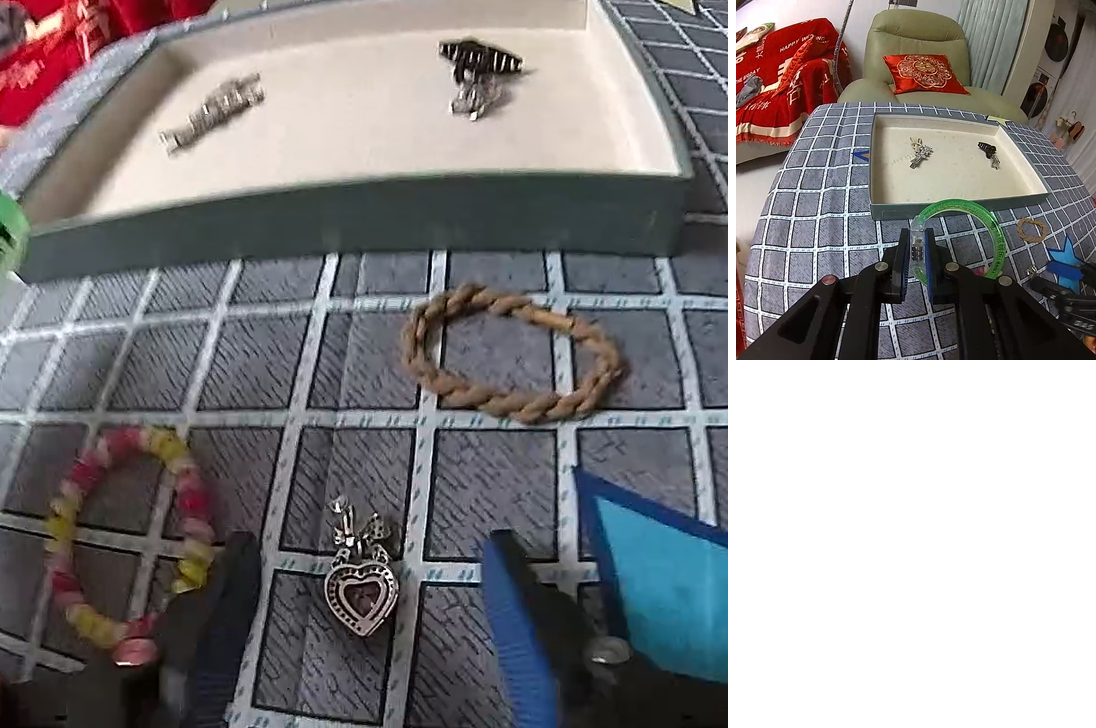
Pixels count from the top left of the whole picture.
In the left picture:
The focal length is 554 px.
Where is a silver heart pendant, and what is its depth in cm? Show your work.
Pixel: (361, 585)
Endpoints: (333, 565), (393, 570)
Apparent span = √((393 − 333)² + (570 − 565)²) = 60 px
Real span ≈ 1.6 cm
Distance from the camera = focal length × real span ÷ apparent span = 554 × 1.6 ÷ 60 = 14.8 cm
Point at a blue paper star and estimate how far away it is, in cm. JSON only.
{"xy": [725, 595], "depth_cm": 11.4}
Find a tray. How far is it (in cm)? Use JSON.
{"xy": [366, 218], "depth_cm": 17.8}
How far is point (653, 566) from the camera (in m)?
0.123
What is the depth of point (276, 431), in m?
0.165
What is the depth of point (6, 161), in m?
0.334
